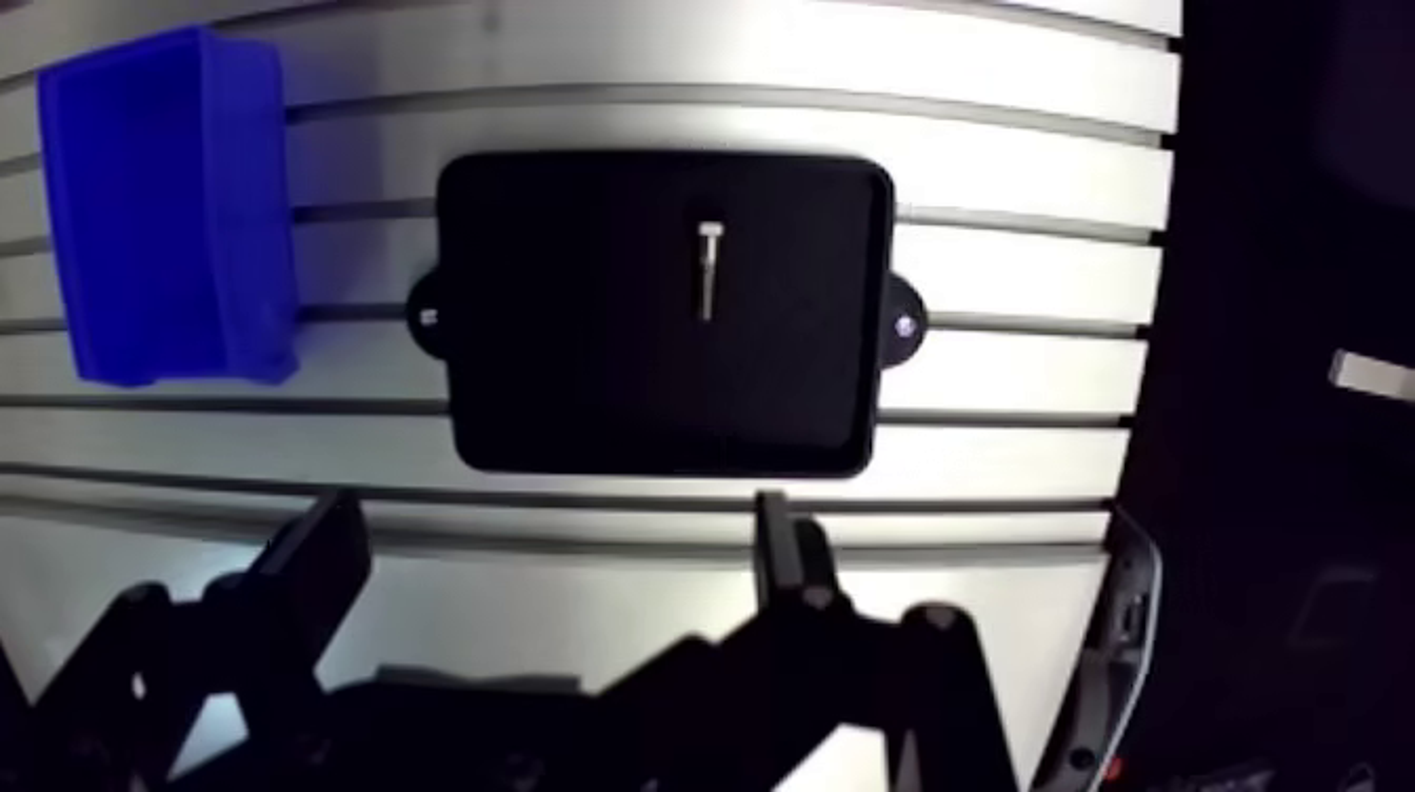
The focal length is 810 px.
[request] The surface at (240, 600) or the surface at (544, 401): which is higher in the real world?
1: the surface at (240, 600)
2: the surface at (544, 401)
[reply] 1
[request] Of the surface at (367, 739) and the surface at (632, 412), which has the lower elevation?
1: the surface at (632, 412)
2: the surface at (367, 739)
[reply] 1
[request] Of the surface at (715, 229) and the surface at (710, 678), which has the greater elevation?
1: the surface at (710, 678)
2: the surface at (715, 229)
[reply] 1
